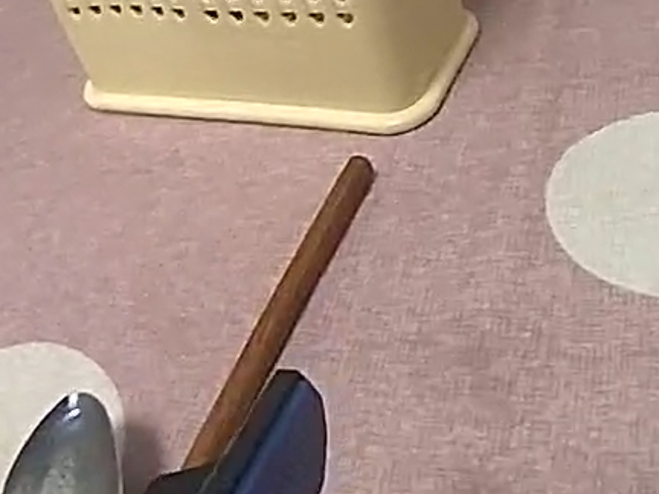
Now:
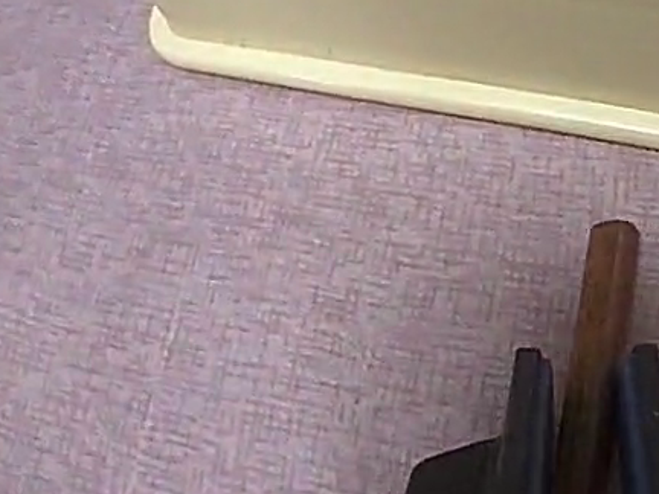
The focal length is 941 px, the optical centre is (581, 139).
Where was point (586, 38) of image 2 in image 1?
[275, 62]
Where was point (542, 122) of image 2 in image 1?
[268, 118]
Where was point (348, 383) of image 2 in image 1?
[147, 234]
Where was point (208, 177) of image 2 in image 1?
[102, 156]
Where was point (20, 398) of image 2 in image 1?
out of view
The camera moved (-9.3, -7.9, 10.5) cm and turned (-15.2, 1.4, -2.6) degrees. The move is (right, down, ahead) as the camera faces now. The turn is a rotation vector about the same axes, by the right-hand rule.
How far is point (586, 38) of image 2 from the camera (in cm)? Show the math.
Match in image 1: (275, 62)
Lens distortion: too large to triangulate
Estimated depth ≈ 14.0 cm
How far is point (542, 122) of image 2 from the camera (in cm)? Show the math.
Match in image 1: (268, 118)
Lens distortion: too large to triangulate
Estimated depth ≈ 15.5 cm
